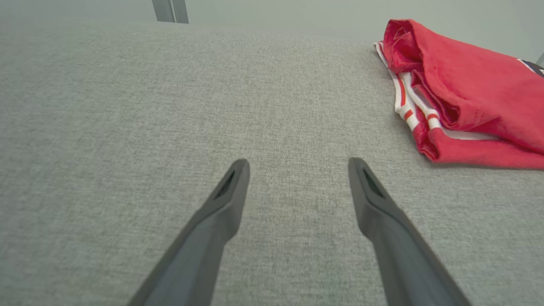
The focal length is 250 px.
the folded red jersey at pixel (494,102) to the spot at (293,237) dist ... 165 millimetres.
the spot at (272,265) to the spot at (417,3) dist ... 673 millimetres.
the spot at (359,92) to the spot at (329,45) dist ... 108 millimetres.
